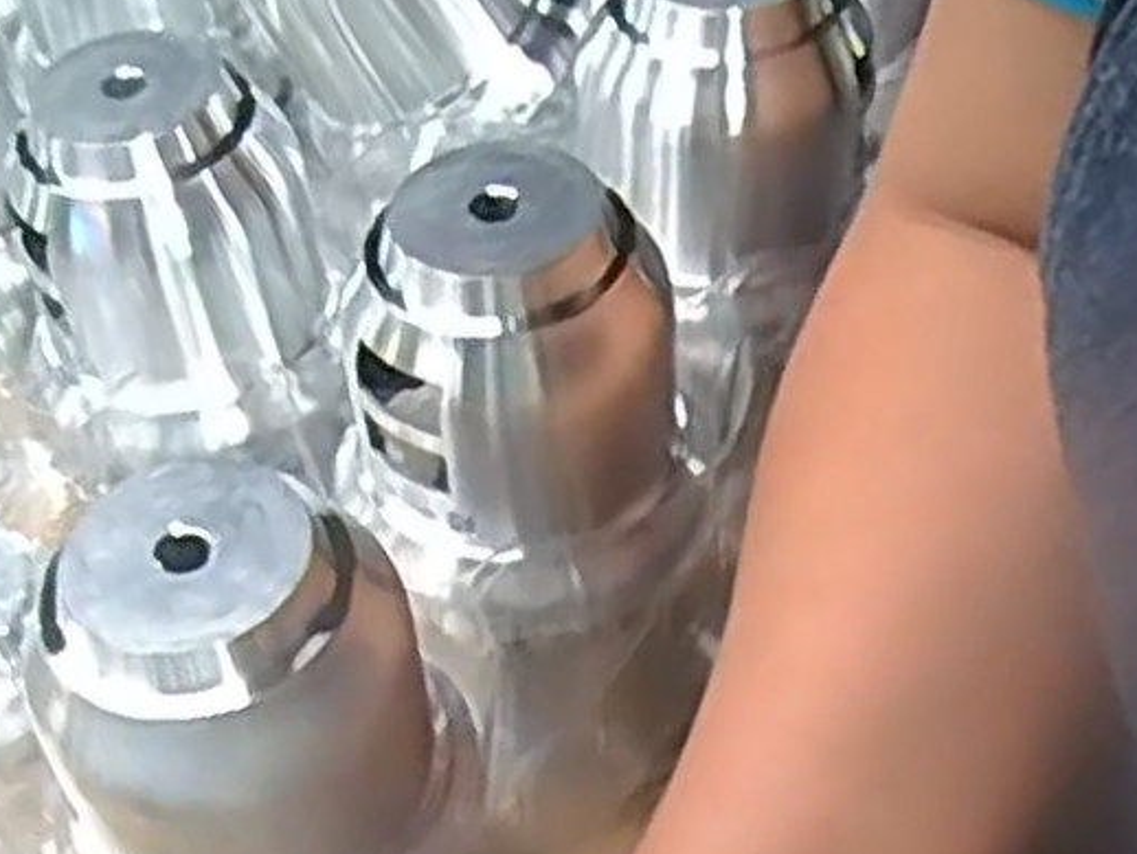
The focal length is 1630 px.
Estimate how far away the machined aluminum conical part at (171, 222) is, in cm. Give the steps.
Edges: (171, 32), (171, 417)
Physical size ~ 9.6 cm
Size in pixels = 417 - 32 = 385 px
Depth = focal length * physical size / size in pixels = 1630 * 9.6 / 385 = 40.6 cm
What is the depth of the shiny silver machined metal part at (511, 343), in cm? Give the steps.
Edges: (511, 138), (511, 548)
Physical size ~ 9.1 cm
Size in pixels = 548 - 138 = 410 px
Depth = focal length * physical size / size in pixels = 1630 * 9.1 / 410 = 36.2 cm
